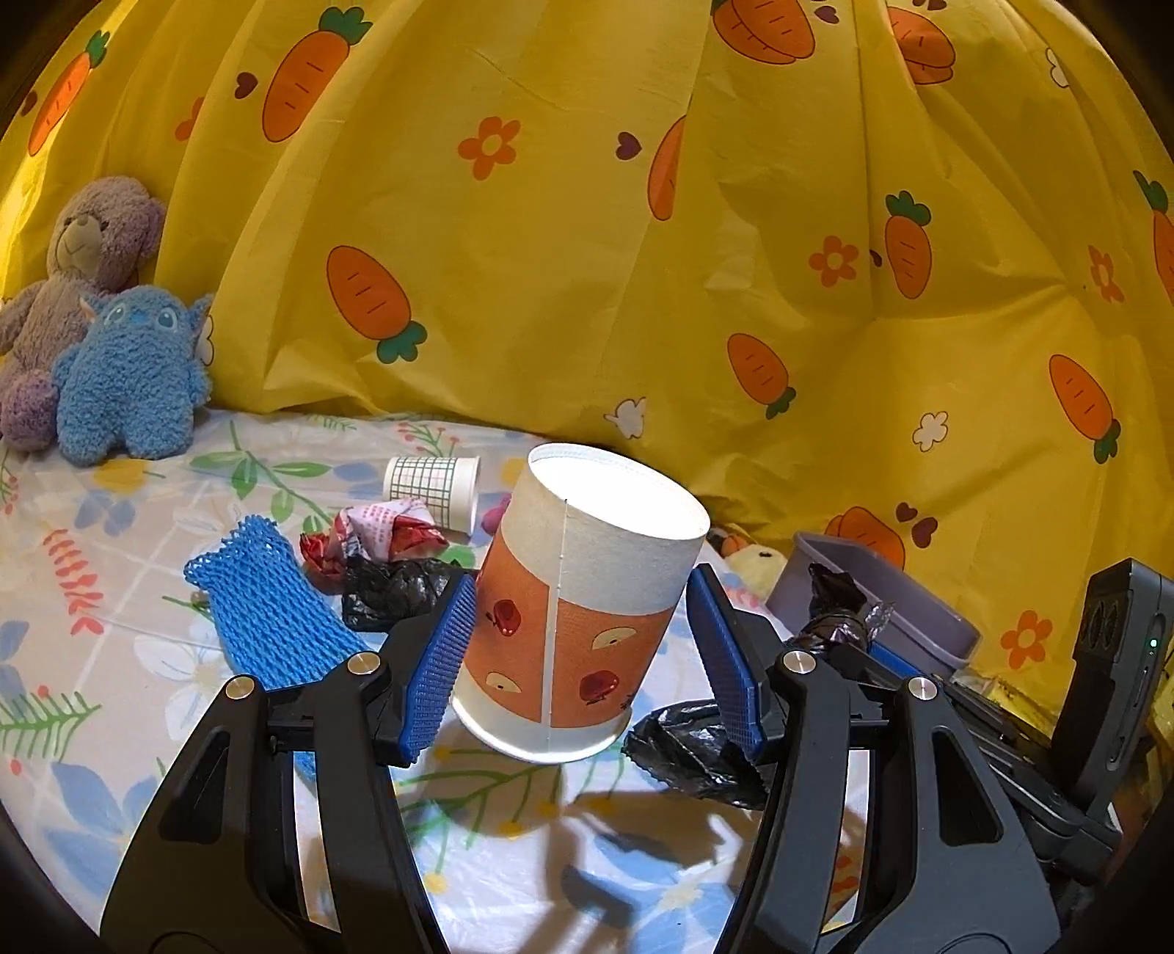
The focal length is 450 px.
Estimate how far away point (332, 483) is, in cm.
36.7
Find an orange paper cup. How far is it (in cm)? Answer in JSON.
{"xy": [596, 544], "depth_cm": 9.7}
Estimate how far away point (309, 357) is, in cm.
42.1
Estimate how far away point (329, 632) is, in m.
0.192
